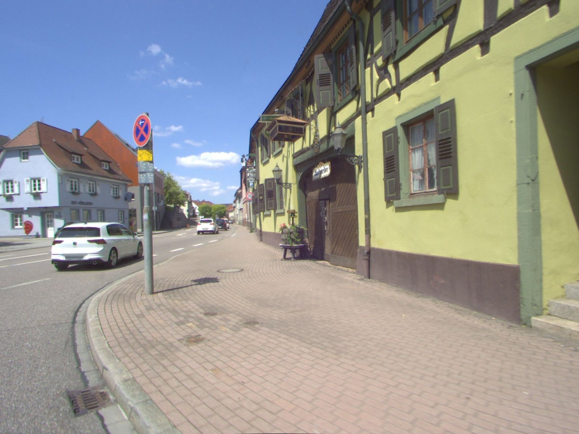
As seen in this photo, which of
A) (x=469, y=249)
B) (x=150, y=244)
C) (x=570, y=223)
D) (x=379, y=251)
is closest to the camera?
(x=570, y=223)

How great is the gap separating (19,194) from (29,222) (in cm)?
269

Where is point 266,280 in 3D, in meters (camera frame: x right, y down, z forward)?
(-0.53, 1.42, 8.26)

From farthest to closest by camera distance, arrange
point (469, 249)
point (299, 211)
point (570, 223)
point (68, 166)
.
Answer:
point (68, 166) → point (299, 211) → point (469, 249) → point (570, 223)

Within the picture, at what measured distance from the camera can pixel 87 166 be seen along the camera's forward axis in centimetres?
3414

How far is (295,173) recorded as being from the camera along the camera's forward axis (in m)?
13.4

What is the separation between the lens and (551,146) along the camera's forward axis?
454 cm

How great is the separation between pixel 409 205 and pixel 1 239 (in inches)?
1311

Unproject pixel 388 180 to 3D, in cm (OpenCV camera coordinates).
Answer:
(198, -71, 723)

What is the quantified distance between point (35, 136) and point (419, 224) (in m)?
35.5

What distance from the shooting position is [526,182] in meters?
4.50

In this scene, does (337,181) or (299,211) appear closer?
(337,181)

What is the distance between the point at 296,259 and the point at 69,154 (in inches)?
1176

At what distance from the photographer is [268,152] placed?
18.0m

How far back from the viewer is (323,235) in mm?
11817

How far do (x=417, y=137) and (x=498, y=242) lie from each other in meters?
2.59

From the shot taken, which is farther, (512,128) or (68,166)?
(68,166)

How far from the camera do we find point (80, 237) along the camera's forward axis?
10416 millimetres

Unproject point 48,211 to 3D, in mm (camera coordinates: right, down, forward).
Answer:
(-21502, -471, 30985)

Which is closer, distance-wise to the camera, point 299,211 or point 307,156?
point 307,156

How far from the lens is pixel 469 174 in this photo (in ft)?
17.5

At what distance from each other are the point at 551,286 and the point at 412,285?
7.82ft

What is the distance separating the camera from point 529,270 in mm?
4470
